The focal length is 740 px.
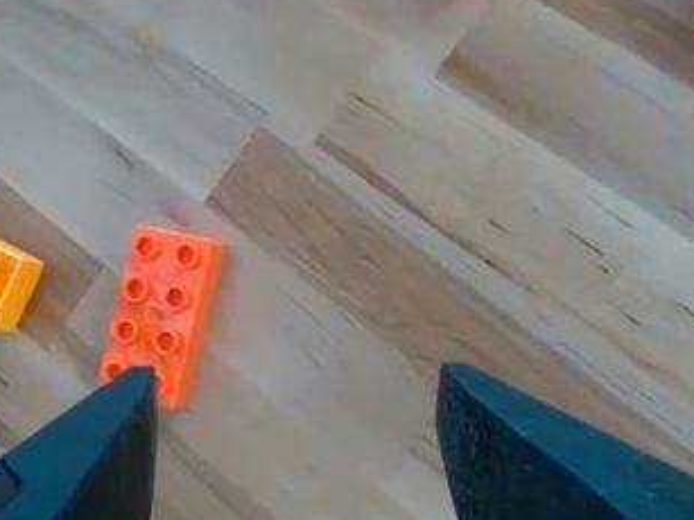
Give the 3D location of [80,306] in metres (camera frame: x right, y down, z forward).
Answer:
(-0.109, 0.019, 0.289)

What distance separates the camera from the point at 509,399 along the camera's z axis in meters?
0.097

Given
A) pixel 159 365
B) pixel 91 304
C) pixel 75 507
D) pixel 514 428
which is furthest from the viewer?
pixel 91 304

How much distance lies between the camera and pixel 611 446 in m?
0.082

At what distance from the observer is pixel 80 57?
0.984 ft

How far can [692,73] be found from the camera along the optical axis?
0.916 feet

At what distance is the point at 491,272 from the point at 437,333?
0.029 meters

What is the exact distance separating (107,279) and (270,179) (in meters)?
0.077

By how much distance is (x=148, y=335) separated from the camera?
0.870ft

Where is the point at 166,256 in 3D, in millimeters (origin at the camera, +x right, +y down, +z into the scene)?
(-68, -1, 267)

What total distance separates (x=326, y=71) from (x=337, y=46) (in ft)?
0.035

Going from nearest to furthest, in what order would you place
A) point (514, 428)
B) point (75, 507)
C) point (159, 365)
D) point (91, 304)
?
point (75, 507) < point (514, 428) < point (159, 365) < point (91, 304)

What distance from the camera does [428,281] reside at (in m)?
0.279

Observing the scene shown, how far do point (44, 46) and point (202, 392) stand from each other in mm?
163

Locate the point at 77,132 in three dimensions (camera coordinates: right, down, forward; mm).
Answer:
(-113, -54, 297)

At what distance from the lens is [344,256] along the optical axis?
0.282 metres

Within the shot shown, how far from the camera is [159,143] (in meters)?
0.293

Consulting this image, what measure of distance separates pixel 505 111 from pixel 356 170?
5.8 centimetres

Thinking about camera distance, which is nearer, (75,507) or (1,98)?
(75,507)

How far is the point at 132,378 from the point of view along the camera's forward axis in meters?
0.096

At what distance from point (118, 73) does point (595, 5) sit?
0.185 metres

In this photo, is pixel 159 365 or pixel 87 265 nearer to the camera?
pixel 159 365

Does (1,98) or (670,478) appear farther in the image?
(1,98)
